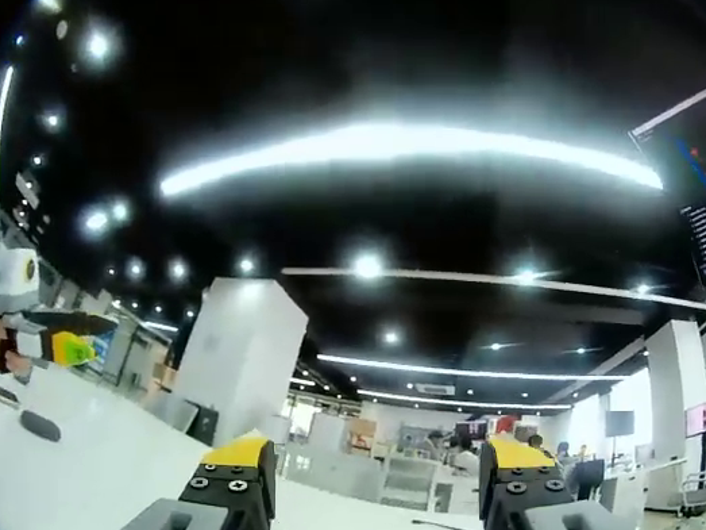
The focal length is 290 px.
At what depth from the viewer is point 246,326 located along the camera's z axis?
9.768 feet

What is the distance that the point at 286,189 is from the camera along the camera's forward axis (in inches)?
106.32

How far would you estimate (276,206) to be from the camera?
2897 mm

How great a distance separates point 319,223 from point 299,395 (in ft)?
12.41

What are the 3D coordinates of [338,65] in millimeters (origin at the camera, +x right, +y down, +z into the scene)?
(-129, -1376, 1618)

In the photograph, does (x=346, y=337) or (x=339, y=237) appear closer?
(x=339, y=237)

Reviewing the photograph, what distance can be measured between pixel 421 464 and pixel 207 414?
197.5cm

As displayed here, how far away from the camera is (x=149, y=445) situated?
62.9 cm

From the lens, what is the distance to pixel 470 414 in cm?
482.4

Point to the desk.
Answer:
[74,488]

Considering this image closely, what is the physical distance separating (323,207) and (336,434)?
2.12 m

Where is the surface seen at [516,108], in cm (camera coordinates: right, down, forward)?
(105.7, -110.9, 150.5)

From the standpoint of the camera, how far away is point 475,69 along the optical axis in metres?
1.40

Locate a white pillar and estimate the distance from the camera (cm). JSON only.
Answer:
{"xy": [243, 360], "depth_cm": 273.1}

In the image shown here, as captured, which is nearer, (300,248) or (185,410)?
(185,410)

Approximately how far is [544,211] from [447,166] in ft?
3.11

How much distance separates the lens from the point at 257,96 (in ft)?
6.25

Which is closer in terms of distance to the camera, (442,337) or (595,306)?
(595,306)

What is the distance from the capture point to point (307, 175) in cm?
251.8
